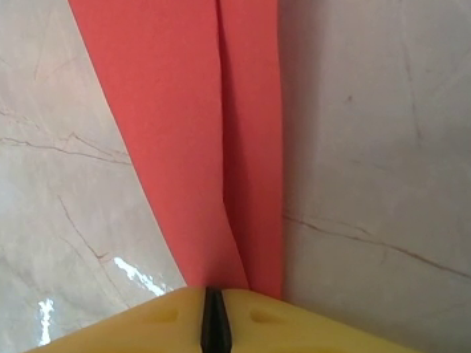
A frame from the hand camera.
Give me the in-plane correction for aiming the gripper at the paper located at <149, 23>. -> 1.2 cm left; 4.8 cm up
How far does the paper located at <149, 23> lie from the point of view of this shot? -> 8.6 cm
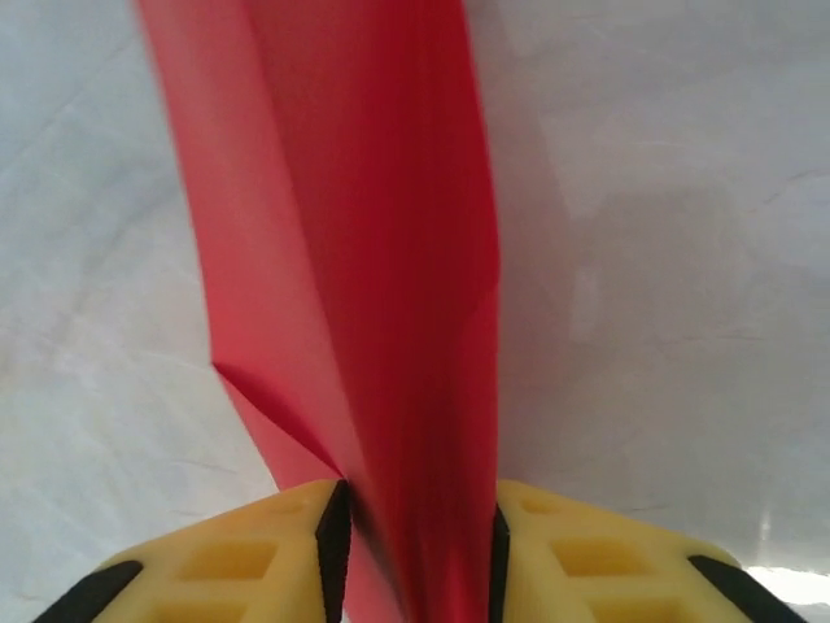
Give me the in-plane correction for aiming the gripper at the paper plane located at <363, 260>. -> 1.0 cm left; 3.6 cm up
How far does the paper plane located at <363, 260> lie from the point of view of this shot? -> 10.6 cm
